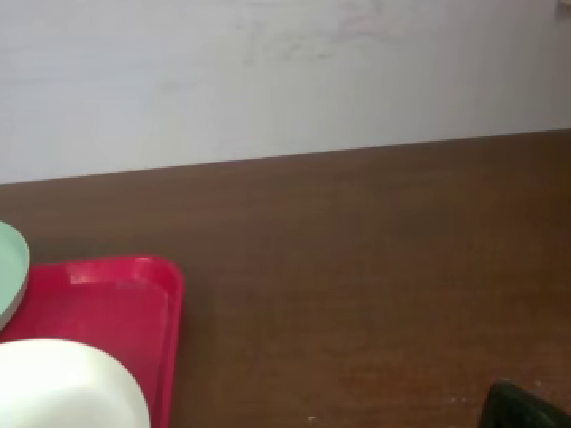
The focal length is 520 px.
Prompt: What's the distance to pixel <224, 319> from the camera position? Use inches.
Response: 14.7 inches

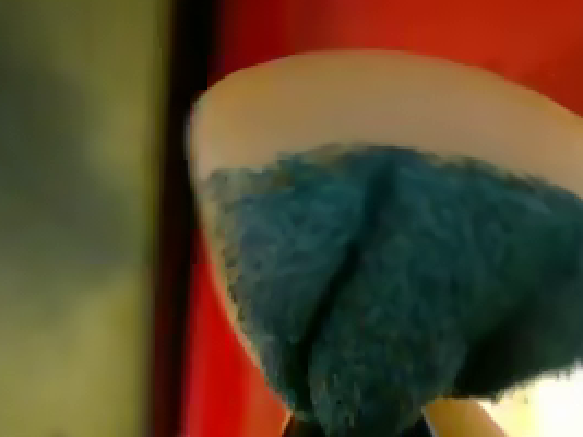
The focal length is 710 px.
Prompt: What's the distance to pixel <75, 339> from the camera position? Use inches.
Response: 9.3 inches

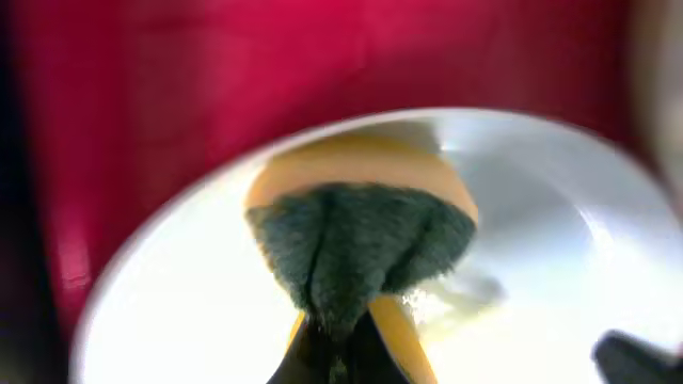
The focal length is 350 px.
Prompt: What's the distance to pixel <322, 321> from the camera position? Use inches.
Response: 3.0 inches

